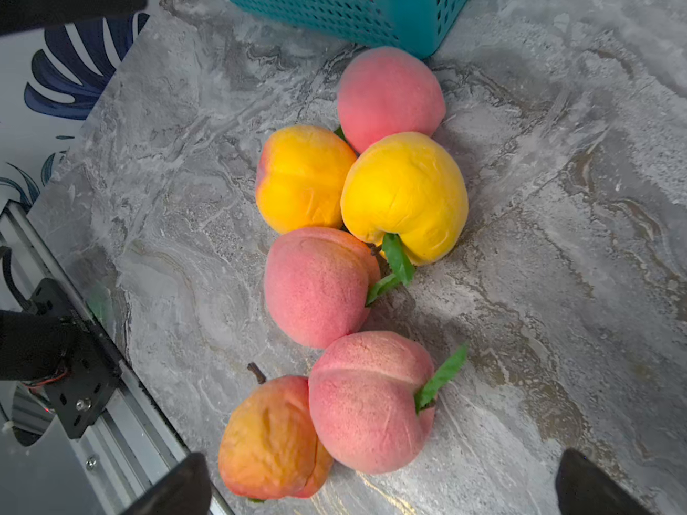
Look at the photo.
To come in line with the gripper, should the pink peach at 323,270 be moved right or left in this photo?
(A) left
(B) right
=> (B)
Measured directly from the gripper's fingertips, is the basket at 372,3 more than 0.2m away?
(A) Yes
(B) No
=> (A)
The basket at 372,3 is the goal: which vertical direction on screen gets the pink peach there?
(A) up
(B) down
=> (A)
